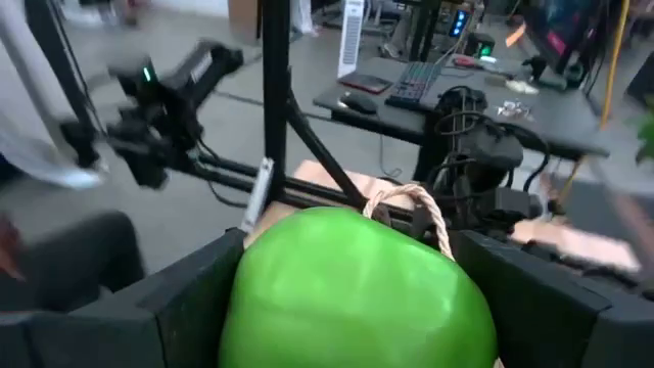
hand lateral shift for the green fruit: left by 4 mm
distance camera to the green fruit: 74 mm
